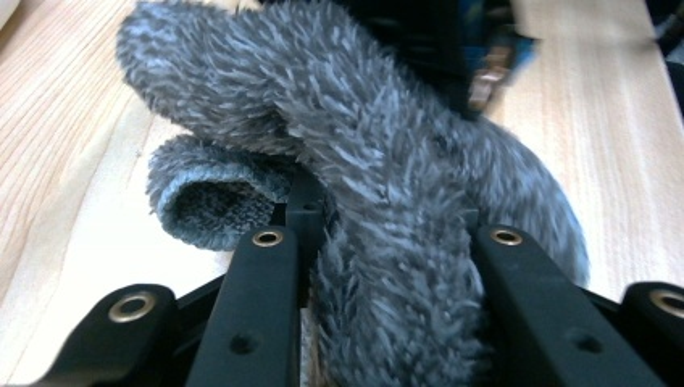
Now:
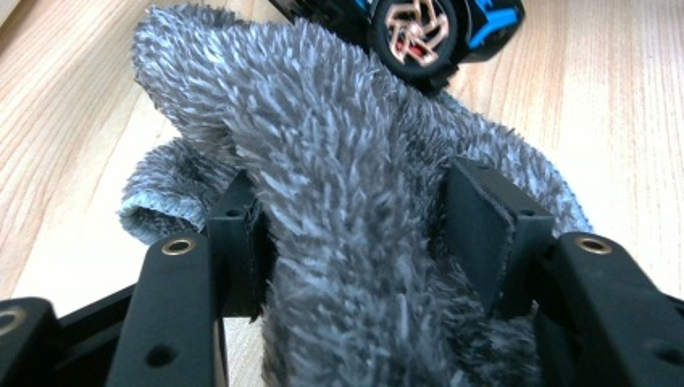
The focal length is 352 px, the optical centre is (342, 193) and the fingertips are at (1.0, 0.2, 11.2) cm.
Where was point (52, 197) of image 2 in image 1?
[35, 217]
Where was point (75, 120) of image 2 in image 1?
[55, 144]
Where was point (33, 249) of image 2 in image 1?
[17, 267]
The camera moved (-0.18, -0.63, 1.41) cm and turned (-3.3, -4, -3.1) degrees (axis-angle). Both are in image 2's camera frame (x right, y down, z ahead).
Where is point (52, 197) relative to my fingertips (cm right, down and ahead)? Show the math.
Same point in image 1: (35, 217)
Lens distortion: small
Without the rotation = (35, 217) rotated by (3.3, 4, 3.1) degrees = (76, 181)
Disparity in x = 76 - 52 = 24 px
Pixels from centre = 76 - 342 = -266 px
Depth = (focal length * move right - pixels from centre * move ahead) / disparity = (352 * (-0.18) - (-266) * 1.41) / 24 = (-63.36 - (-375.06)) / 24 = 311.7 / 24 = 13.0 cm
Right of the camera ≈ -10.9 cm
Down from the camera ≈ 0.1 cm
From the fingertips = (right, down, depth) - fingertips = (-10.9, 0.1, 13.0) - (1.0, 0.2, 11.2) = (-11.9, -0.1, 1.8) cm
Between the fingers? no
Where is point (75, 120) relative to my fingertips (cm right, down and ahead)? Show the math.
Same point in image 1: (55, 144)
Lens distortion: small
Without the rotation = (55, 144) rotated by (3.3, 4, 3.1) degrees = (94, 112)
Disparity in x = 94 - 75 = 19 px
Pixels from centre = 94 - 342 = -248 px
Depth = (focal length * move right - pixels from centre * move ahead) / disparity = (352 * (-0.18) - (-248) * 1.41) / 19 = (-63.36 - (-349.68)) / 19 = 286.32 / 19 = 15.1 cm
Right of the camera ≈ -11.6 cm
Down from the camera ≈ -3.2 cm
From the fingertips = (right, down, depth) - fingertips = (-11.6, -3.2, 15.1) - (1.0, 0.2, 11.2) = (-12.6, -3.4, 3.9) cm
Between the fingers? no
